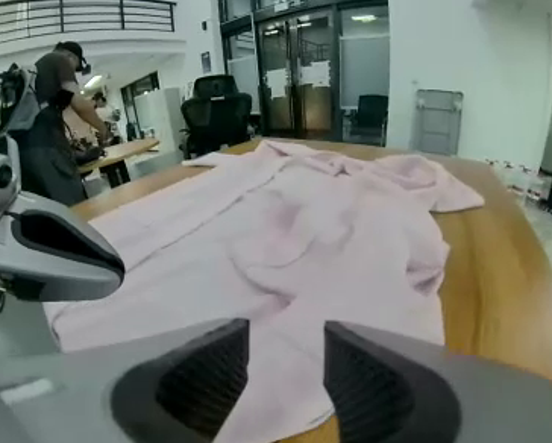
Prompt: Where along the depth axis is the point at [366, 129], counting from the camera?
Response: Approximately 3.34 m.

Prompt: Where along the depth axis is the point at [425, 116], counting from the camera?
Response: Approximately 2.72 m.

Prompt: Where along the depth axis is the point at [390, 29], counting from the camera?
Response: Approximately 2.44 m.

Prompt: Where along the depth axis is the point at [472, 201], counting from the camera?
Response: Approximately 0.37 m.

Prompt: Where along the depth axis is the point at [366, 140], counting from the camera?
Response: Approximately 3.44 m.

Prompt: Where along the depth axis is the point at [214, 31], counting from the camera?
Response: Approximately 3.92 m.

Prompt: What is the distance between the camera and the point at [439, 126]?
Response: Its depth is about 2.66 m.

